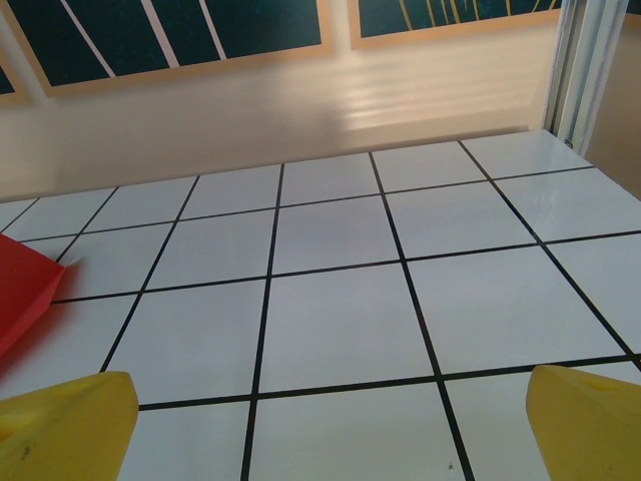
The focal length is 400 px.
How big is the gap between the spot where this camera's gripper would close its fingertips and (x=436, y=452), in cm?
11.7

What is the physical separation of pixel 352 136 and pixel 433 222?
7.82 inches

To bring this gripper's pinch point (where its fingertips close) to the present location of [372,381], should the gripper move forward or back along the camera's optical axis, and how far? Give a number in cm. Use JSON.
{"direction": "forward", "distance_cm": 12.0}

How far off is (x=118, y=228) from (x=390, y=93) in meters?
0.326

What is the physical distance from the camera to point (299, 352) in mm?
236

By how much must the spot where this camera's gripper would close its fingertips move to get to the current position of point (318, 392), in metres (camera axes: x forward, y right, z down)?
(0.120, -0.003, 0.045)

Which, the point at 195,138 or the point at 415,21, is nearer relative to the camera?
the point at 415,21

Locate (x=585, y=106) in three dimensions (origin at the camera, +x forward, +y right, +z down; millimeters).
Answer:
(430, 291, -151)

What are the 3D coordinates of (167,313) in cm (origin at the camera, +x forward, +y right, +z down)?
(27.9, -10.8, 4.8)

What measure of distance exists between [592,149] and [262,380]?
0.430 meters

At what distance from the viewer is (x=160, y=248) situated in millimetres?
349

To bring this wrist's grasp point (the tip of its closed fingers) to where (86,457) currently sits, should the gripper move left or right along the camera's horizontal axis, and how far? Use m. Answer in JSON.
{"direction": "left", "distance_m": 0.048}

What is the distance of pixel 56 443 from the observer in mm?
68

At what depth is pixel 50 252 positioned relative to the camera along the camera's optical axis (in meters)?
0.368

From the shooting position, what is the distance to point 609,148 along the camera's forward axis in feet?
1.326

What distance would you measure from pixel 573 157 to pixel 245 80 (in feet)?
1.142

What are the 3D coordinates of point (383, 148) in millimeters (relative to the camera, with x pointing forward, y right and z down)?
(486, 77, -118)

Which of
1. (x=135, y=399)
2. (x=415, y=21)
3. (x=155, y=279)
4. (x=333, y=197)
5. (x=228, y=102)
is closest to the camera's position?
(x=135, y=399)

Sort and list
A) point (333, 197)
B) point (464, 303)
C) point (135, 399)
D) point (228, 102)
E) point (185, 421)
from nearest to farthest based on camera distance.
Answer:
point (135, 399) → point (185, 421) → point (464, 303) → point (333, 197) → point (228, 102)

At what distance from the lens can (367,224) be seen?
1.099ft

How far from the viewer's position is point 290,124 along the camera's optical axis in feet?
1.539

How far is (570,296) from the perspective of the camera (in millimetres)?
242

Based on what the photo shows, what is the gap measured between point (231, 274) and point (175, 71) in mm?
266

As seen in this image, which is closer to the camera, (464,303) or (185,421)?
(185,421)

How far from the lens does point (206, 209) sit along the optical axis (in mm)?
394

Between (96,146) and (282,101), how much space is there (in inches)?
9.24

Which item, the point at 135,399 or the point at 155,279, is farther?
the point at 155,279
